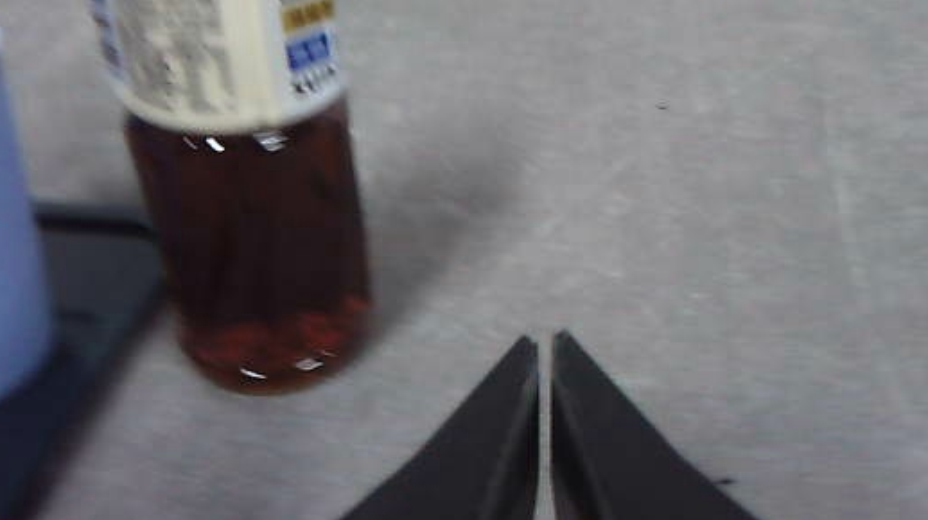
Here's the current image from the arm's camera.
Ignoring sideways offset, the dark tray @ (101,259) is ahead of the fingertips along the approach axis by 18 centimetres.
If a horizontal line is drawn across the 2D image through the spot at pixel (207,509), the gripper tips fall above it.
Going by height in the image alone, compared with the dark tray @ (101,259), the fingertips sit lower.
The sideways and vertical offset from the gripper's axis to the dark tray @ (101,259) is 17 centimetres left and 7 centimetres down.
